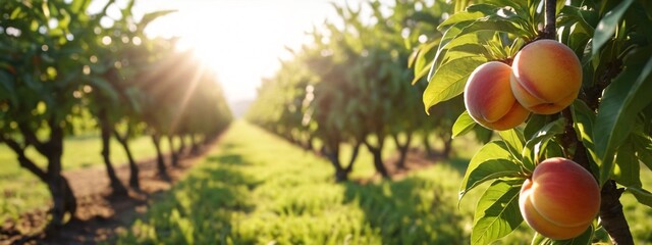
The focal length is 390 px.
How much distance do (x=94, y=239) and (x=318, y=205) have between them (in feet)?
8.95

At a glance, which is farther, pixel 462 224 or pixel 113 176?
pixel 113 176

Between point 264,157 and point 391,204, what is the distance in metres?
10.0

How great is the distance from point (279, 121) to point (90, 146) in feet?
66.7

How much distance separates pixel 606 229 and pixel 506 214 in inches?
10.0

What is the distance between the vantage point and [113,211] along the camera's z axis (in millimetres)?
6180

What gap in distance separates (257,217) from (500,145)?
405 centimetres

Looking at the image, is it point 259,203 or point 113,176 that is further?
point 113,176

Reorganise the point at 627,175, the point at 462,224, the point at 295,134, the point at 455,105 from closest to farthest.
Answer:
the point at 627,175 → the point at 455,105 → the point at 462,224 → the point at 295,134

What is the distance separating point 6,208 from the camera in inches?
205

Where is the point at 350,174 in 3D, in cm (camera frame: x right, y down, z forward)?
(66, 135, 1032)

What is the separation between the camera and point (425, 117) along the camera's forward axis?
7629 millimetres

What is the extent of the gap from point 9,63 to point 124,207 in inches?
159

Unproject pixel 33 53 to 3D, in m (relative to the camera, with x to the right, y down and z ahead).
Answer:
(-2.23, -0.52, 2.99)

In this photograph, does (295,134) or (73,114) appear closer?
(73,114)

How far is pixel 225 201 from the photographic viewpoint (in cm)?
638

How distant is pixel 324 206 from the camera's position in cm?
553

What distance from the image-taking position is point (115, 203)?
22.6ft

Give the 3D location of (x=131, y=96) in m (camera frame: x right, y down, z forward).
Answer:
(-2.53, -0.34, 5.12)

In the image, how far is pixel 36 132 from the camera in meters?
5.11

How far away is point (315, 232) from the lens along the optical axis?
395 cm

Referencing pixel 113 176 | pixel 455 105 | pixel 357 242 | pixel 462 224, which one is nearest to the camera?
pixel 455 105

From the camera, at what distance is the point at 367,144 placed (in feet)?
29.0
